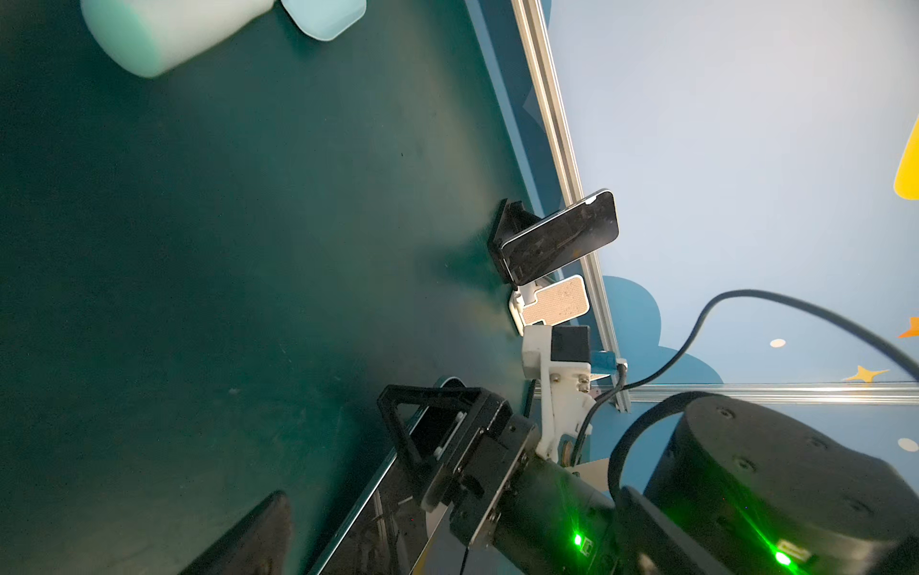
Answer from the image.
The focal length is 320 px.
(1) Along the line the hand is pointing, how far ahead of the fingertips does the black stand at (513, 219) lie? I need it in cm.
Solution: 40.8
(2) Please report the left/right offset of the black stand at (513, 219) from the gripper. I need it in cm.
Solution: right: 9.2
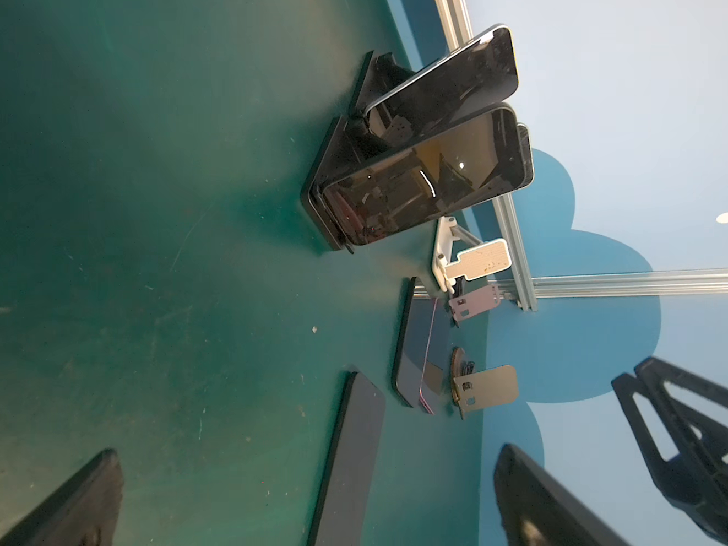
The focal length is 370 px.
(3) Along the line the hand is pointing, how far ahead of the fingertips does the propped phones at (423, 182) lie? I need it in cm.
Solution: 20.1
(4) Please report the left/right offset of the propped phones at (423, 182) from the gripper. I need it in cm.
Solution: right: 8.8
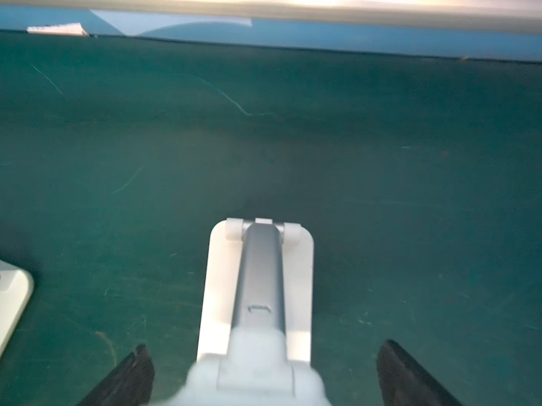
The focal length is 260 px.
(5) Along the line the hand is pointing, how far ahead of the fingertips does the white phone stand at (258, 278) lie? I need it in cm.
Solution: 2.7
(6) Please report the left/right offset of the white phone stand at (258, 278) from the gripper. I need it in cm.
Solution: right: 0.1
